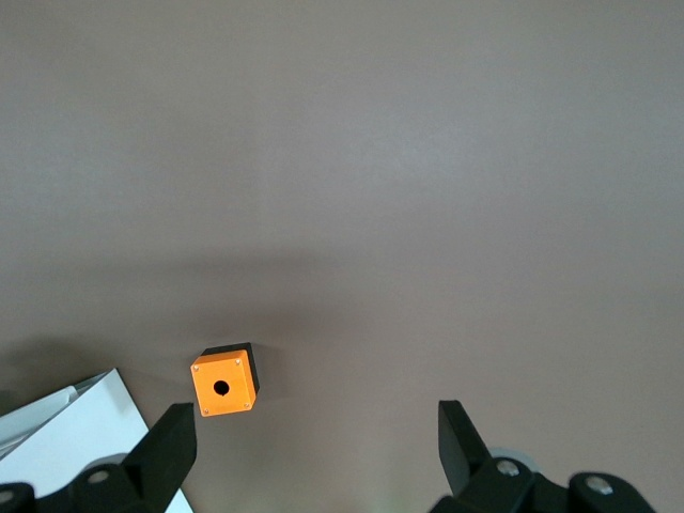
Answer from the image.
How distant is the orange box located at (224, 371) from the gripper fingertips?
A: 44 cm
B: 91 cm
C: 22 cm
A
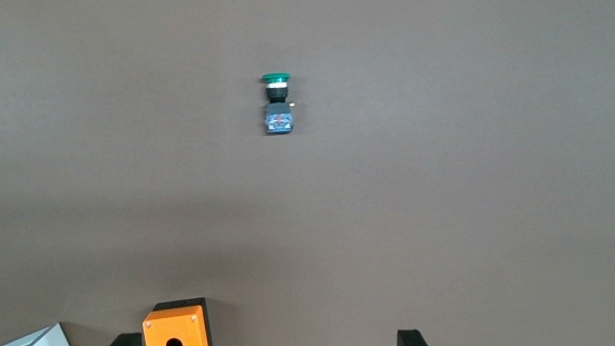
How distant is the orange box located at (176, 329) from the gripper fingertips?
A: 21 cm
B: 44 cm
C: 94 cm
B
